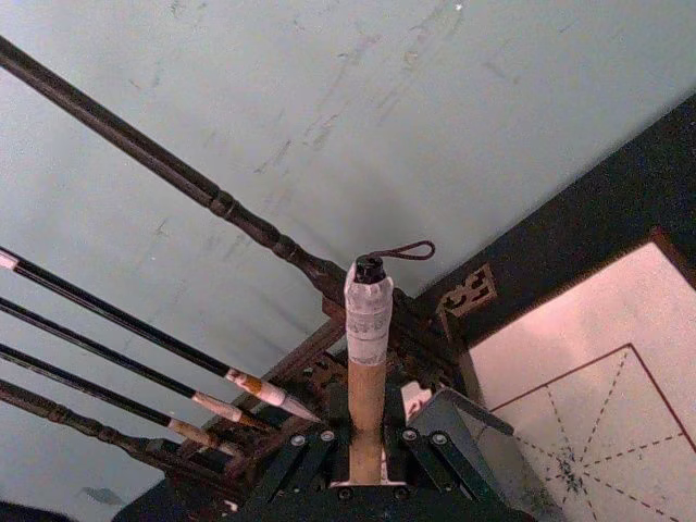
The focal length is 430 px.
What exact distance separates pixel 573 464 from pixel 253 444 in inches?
9.44

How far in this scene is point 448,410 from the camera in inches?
8.45

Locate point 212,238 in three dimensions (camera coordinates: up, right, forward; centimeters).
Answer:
(2.0, -11.8, 38.1)

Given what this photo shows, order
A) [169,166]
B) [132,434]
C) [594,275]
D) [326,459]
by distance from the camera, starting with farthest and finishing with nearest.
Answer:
[132,434] > [594,275] > [169,166] > [326,459]

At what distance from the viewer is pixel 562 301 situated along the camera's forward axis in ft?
0.89

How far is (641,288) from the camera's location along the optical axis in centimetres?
23.5

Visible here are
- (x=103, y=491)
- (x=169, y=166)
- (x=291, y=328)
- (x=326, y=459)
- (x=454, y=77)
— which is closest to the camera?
(x=326, y=459)

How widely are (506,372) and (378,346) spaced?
0.563 feet

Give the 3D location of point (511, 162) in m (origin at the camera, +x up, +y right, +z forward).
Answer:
(0.075, 0.126, 0.324)

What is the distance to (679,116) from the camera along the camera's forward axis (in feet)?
0.92

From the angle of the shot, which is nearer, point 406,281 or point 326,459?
point 326,459

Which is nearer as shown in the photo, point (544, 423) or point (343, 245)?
point (544, 423)

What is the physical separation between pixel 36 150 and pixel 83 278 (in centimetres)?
13.7

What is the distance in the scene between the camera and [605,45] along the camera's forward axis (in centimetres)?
27.1

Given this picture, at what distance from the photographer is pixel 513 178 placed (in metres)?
0.33

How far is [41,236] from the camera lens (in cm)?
38.7

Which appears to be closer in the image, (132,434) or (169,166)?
(169,166)

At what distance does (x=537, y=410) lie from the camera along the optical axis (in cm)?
24.6

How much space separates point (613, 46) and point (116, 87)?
0.33 m

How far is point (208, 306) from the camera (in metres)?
0.44

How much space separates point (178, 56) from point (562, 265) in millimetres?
294

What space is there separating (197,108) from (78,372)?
1.316 ft

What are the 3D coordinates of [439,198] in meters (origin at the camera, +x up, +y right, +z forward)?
(0.051, 0.076, 0.347)
